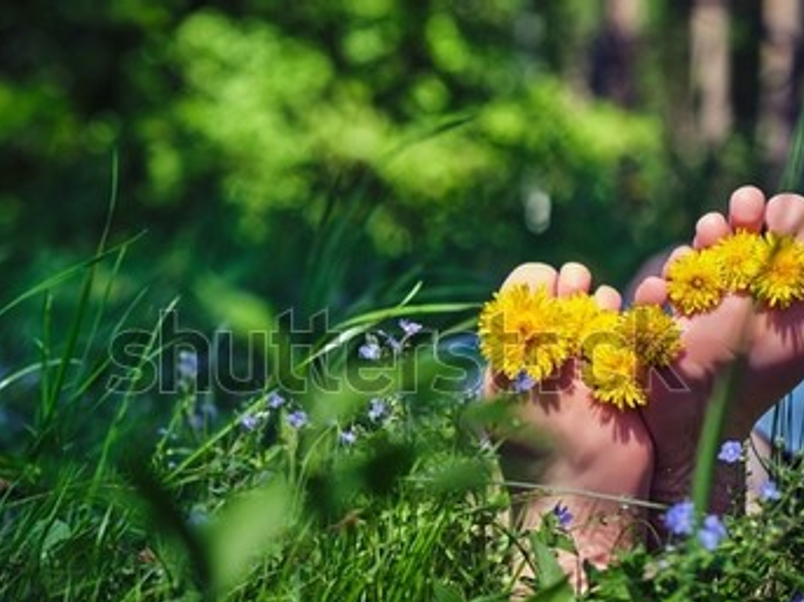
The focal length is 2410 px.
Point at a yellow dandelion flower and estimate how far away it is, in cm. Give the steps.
Position in the image: (523, 333)
Endpoints: (500, 291), (544, 378)
Apparent size = sqrt((544 - 500)**2 + (378 - 291)**2) = 97 px
Real size ~ 4.6 cm
Distance = focal length * real size / apparent size = 2410 * 4.6 / 97 = 114.3 cm
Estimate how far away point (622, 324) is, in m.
1.163
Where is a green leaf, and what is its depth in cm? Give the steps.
Position in the image: (247, 532)
Endpoints: (214, 582), (282, 483)
Apparent size = sqrt((282 - 214)**2 + (582 - 483)**2) = 120 px
Real size ~ 4.7 cm
Distance = focal length * real size / apparent size = 2410 * 4.7 / 120 = 94.4 cm
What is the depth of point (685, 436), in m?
1.170
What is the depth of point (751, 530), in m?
1.082
